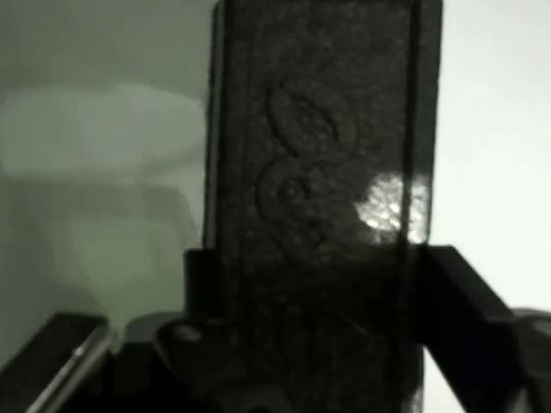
Estimate the distance that separates the duster located at (328, 159) and the spot at (232, 88). Use m. Return JSON. Answer: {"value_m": 0.027}
whether the duster located at (328, 159) is farther from the viewer than the spot at (148, 346)
Return JSON. Answer: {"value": true}
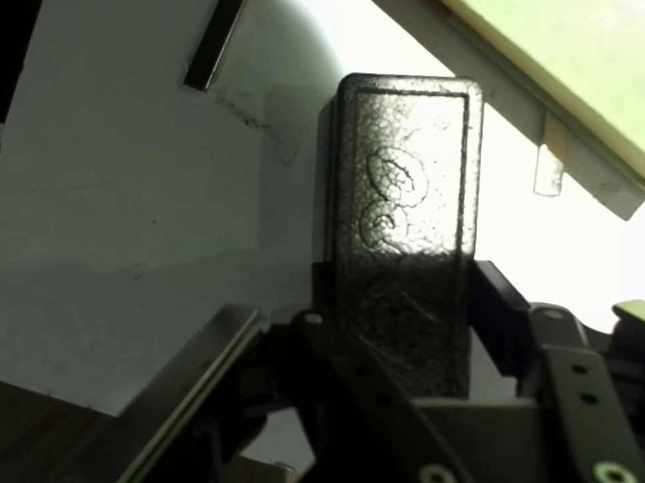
Estimate the distance that separates the white table located at (112, 200) and the spot at (207, 277). Use m. Return JSON. Answer: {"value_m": 0.050}
whether the white table located at (112, 200) is farther from the viewer than the spot at (310, 339)
Return JSON. Answer: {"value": true}
